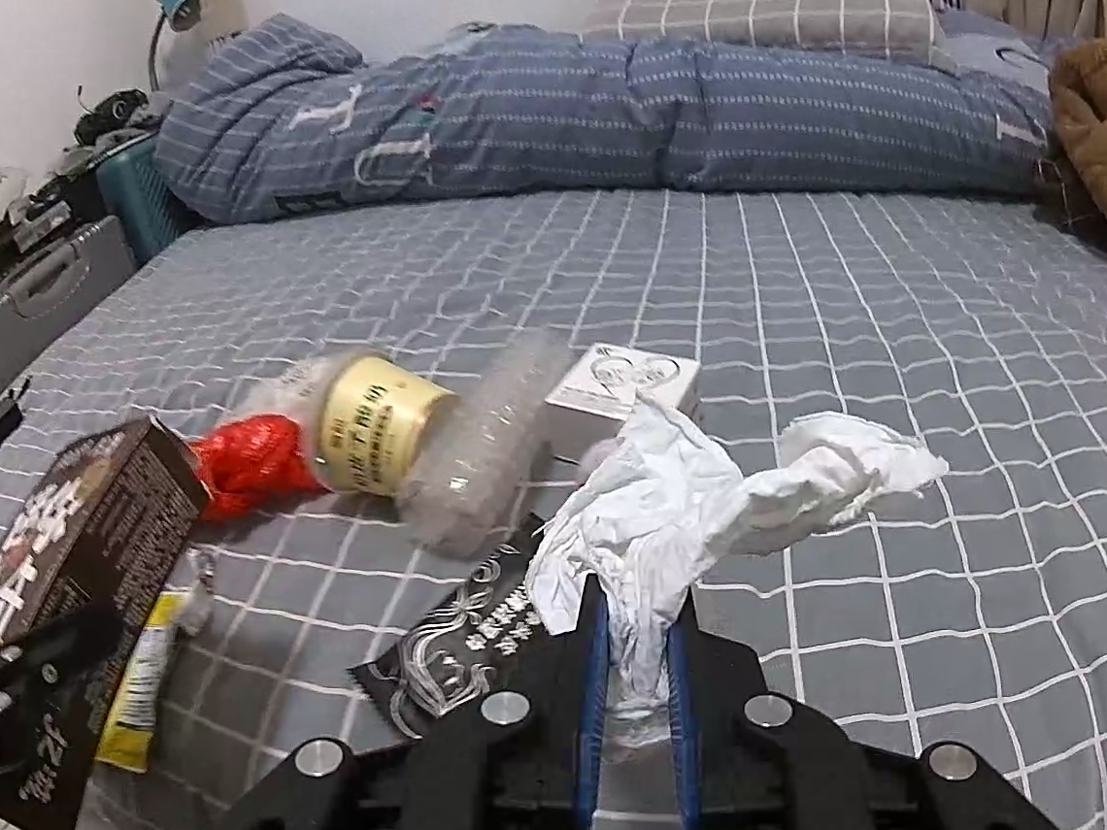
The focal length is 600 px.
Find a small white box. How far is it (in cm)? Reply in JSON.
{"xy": [590, 400], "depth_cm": 32.4}
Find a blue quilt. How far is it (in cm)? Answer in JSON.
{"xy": [288, 124], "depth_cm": 80.2}
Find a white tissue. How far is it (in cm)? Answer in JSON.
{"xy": [666, 505], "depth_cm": 14.0}
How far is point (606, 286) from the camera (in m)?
0.547
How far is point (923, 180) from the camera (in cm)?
75.5
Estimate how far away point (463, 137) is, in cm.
75.3
